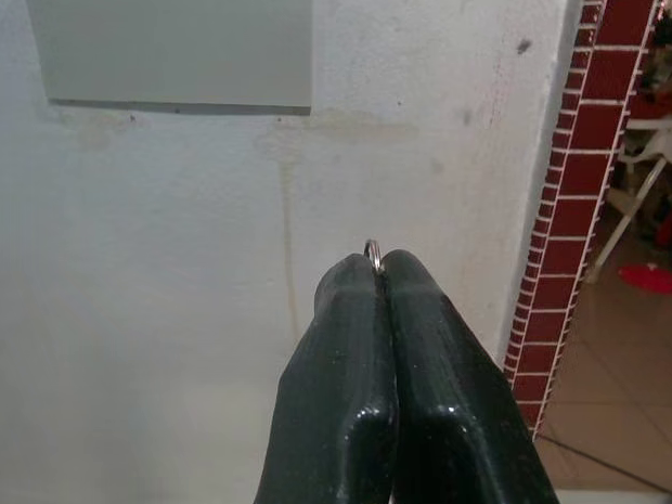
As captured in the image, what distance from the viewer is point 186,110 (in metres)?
0.487

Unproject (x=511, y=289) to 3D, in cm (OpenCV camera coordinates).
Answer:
(22.9, 4.9, 57.4)

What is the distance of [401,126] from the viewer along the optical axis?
0.495 m

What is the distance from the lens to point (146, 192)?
0.525 m

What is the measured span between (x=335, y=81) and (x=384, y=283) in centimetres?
43.8

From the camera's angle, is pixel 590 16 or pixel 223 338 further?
pixel 223 338

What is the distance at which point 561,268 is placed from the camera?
1.760 ft

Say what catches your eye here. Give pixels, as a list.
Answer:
- thin metal key ring [373, 248]

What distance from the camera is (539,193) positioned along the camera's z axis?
1.687 ft

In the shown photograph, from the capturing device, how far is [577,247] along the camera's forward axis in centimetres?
52.6

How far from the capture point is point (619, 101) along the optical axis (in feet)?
1.496

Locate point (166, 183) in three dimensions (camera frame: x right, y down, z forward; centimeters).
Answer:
(-20.2, -8.2, 52.1)

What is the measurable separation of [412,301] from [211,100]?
1.538 ft

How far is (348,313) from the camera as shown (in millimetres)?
68

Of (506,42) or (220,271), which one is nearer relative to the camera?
(506,42)

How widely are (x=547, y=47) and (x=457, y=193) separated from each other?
0.179m

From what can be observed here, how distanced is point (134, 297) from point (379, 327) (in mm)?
586

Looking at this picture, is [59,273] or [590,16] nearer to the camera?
[590,16]
